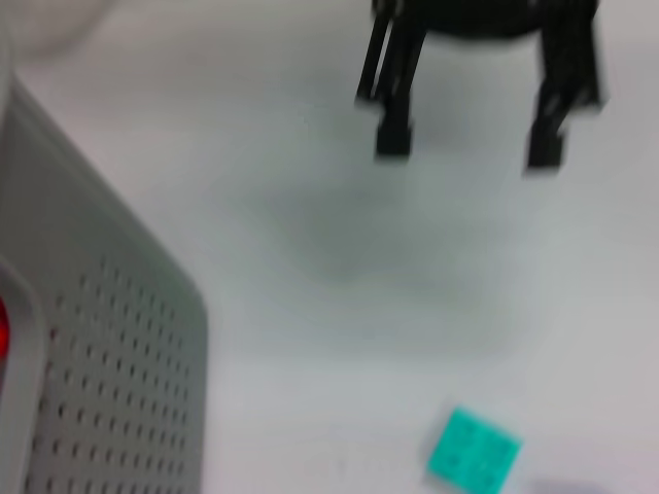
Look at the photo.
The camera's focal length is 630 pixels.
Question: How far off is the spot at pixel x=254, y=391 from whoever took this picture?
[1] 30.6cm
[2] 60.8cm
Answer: 1

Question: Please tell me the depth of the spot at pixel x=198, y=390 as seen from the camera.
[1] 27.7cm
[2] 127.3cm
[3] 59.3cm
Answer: 1

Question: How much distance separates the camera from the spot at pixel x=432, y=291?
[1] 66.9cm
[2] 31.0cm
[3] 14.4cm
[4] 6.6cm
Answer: 2

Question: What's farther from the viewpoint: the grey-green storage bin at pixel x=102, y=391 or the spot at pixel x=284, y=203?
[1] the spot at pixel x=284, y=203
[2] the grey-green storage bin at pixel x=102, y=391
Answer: 1

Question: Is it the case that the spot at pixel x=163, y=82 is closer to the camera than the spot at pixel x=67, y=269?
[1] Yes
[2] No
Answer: 2

